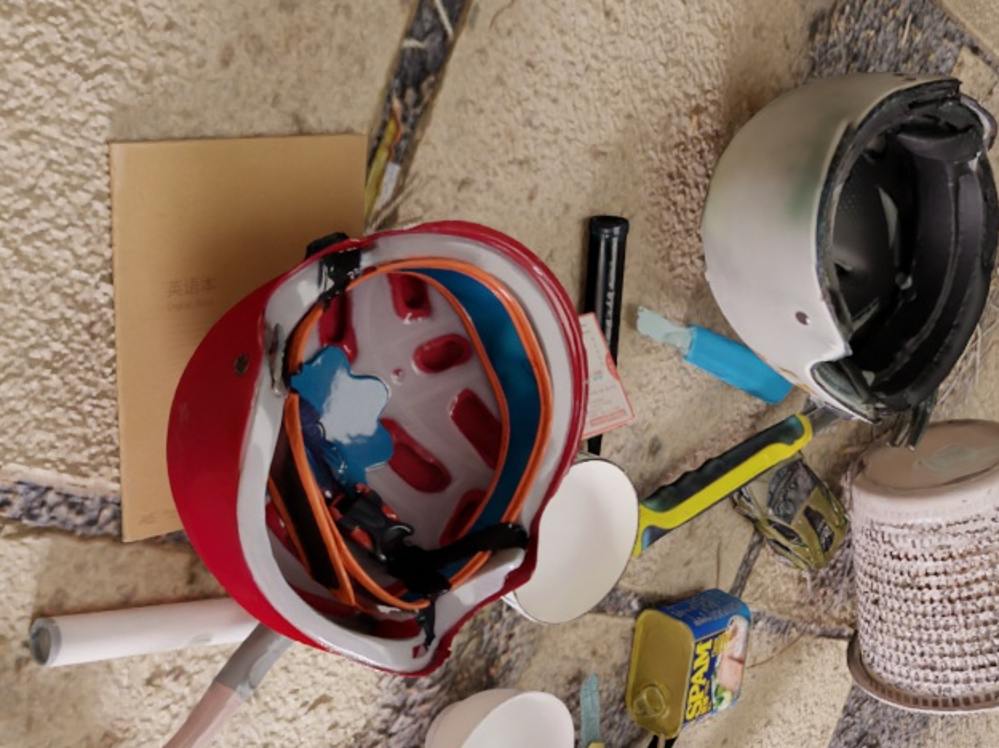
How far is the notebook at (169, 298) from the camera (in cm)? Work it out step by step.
Edge pixels: (169, 140), (179, 531)
Actual size: about 21.1 cm
Size in pixels = sqrt((179 - 169)^2 + (531 - 140)^2) = 391 px
Focal length: about 1470 px
Distance from the camera = focal length * actual size / size in pixels = 1470 * 21.1 / 391 = 79.3 cm
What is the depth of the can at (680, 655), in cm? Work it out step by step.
Edge pixels: (676, 601), (676, 737)
Actual size: about 10.7 cm
Size in pixels = 737 - 601 = 136 px
Distance from the camera = focal length * actual size / size in pixels = 1470 * 10.7 / 136 = 115.7 cm
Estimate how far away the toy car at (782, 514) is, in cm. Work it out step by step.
Edge pixels: (759, 474), (833, 557)
Actual size: about 9.1 cm
Size in pixels = sqrt((833 - 759)^2 + (557 - 474)^2) = 111 px
Distance from the camera = focal length * actual size / size in pixels = 1470 * 9.1 / 111 = 120.5 cm
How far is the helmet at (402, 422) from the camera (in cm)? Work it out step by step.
Edge pixels: (408, 226), (408, 678)
Actual size: about 23.7 cm
Size in pixels = 678 - 226 = 452 px
Distance from the camera = focal length * actual size / size in pixels = 1470 * 23.7 / 452 = 77.1 cm
